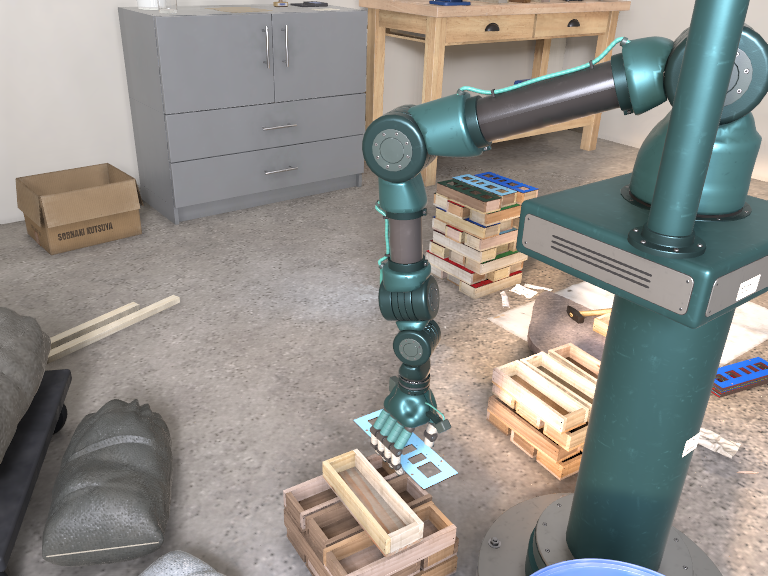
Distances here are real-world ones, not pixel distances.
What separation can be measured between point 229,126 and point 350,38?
0.712 metres

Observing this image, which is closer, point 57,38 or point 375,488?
point 375,488

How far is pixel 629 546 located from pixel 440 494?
19.84 inches

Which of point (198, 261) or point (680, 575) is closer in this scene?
point (680, 575)

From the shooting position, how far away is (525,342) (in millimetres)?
2204

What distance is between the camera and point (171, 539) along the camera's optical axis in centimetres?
143.3

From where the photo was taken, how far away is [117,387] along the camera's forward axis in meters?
1.909

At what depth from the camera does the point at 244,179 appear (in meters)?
3.107

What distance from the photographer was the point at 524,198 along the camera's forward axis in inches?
95.40

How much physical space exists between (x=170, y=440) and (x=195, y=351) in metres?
0.537

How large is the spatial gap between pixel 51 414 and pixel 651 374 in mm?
1249

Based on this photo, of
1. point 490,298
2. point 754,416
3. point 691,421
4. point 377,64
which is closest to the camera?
point 691,421

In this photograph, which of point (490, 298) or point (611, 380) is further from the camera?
point (490, 298)

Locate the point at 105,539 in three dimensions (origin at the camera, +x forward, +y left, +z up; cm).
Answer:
(131.0, 52.8, -47.7)

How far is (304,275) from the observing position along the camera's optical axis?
259.3cm

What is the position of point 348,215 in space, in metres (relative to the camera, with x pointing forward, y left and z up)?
(3.184, 0.164, 0.334)

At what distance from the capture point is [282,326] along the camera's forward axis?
2243mm

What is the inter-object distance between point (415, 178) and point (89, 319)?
5.014ft

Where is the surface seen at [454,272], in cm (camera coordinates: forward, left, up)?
(251.3, -25.7, 5.6)

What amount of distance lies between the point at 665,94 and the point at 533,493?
996 mm

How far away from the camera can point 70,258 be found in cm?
265.9

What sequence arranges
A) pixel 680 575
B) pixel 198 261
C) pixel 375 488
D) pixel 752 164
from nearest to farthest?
pixel 752 164, pixel 680 575, pixel 375 488, pixel 198 261

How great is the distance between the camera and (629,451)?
1089mm
